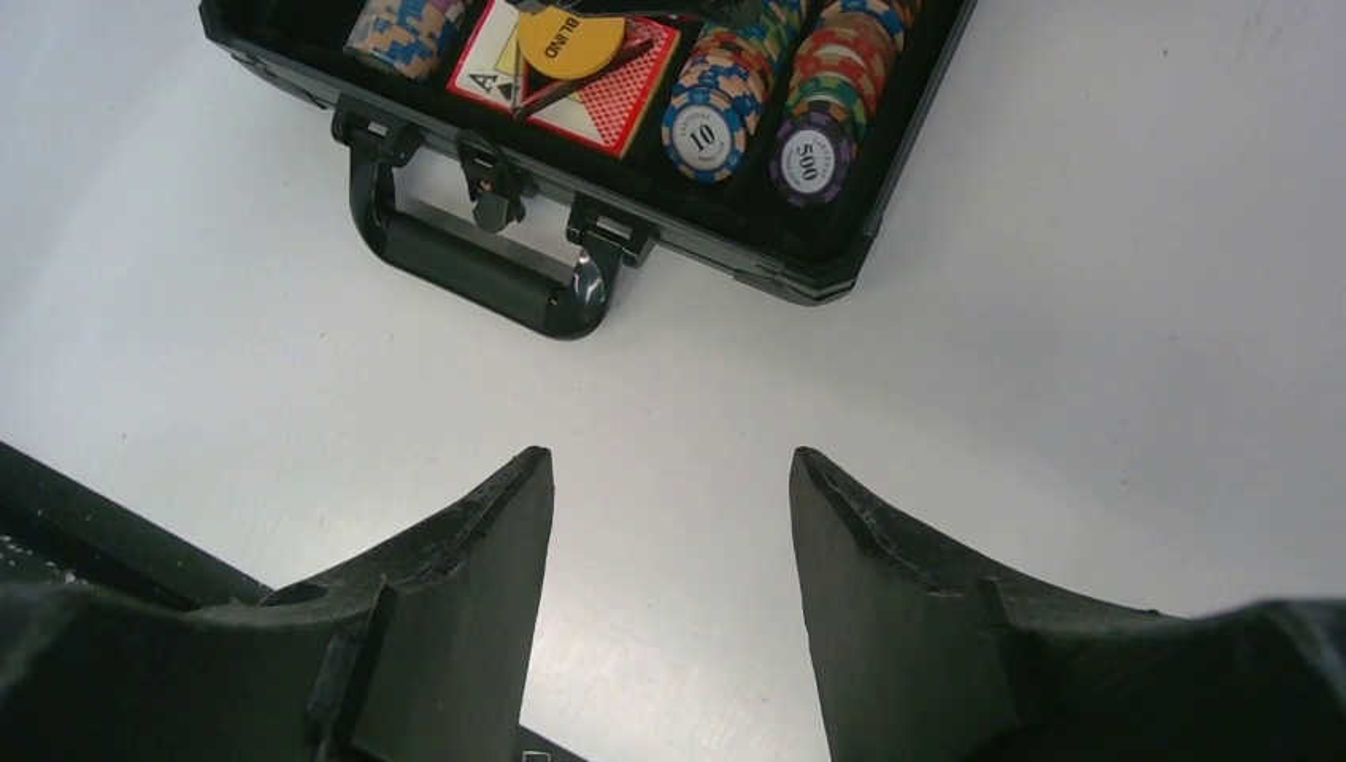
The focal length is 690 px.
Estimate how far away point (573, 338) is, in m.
0.313
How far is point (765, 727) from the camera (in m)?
0.299
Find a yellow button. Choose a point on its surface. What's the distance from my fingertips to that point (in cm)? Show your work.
Where the fingertips would meet: at (671, 459), depth ≈ 14.9 cm
Yellow button: at (567, 43), depth ≈ 29.5 cm
Forward = object depth - fingertip depth = 29.5 - 14.9 = 14.6 cm
Right of the fingertips ≈ -4.7 cm
Down from the fingertips ≈ -16.3 cm
Total distance = √(forward² + right² + down²) = √(14.6² + (-4.7)² + (-16.3)²) = 22.4 cm
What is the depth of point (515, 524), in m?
0.109
